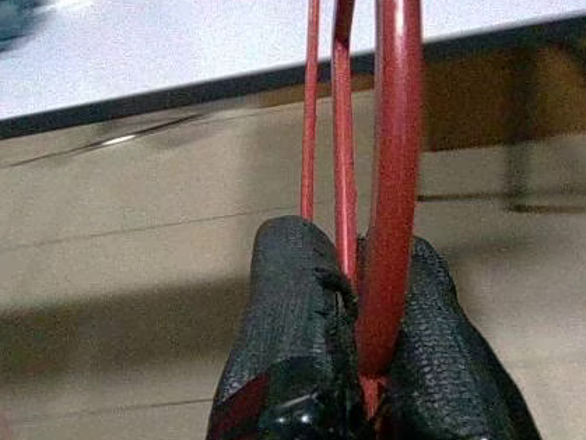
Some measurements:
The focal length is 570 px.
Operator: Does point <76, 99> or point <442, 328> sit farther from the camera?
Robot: point <76, 99>
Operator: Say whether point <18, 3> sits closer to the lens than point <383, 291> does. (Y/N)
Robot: N
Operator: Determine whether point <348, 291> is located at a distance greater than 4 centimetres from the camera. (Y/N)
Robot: Y
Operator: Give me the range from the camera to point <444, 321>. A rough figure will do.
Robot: 6 centimetres
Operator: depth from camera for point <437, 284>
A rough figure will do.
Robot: 7 centimetres
